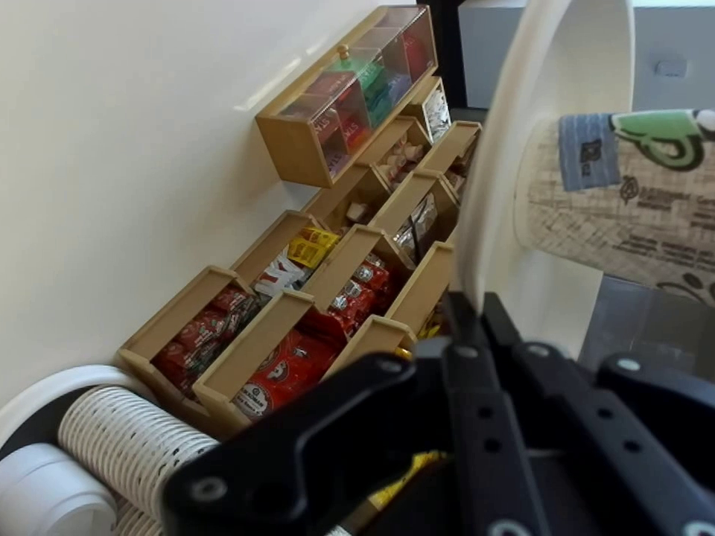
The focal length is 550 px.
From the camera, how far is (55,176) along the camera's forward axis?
55.2 cm

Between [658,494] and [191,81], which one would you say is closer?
[658,494]

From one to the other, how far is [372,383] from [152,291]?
621mm

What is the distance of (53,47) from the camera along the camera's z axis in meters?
0.526

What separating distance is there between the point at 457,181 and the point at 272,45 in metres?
0.369

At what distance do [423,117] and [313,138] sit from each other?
0.385 meters

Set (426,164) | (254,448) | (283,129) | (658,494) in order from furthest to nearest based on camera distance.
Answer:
(426,164) → (283,129) → (254,448) → (658,494)

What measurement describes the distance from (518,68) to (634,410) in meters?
0.097

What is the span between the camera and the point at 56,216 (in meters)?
0.562

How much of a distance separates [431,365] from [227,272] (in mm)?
632

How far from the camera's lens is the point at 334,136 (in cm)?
77.8

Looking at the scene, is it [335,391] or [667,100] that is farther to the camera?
[667,100]

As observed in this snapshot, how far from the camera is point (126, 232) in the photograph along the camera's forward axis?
633 mm

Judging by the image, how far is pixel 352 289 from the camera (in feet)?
2.409

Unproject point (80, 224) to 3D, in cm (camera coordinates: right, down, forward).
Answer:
(-29.2, -4.6, 58.5)

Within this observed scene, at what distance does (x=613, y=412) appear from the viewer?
96 millimetres

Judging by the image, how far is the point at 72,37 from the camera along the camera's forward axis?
539 millimetres

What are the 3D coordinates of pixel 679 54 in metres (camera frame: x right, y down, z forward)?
(1.405, -0.931, 2.358)

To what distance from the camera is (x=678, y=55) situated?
92.97 inches

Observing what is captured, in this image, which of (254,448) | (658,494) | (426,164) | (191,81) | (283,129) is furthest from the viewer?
(426,164)

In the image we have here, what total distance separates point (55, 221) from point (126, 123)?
0.131 m

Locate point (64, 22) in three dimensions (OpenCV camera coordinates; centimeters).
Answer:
(-27.9, -23.5, 52.9)
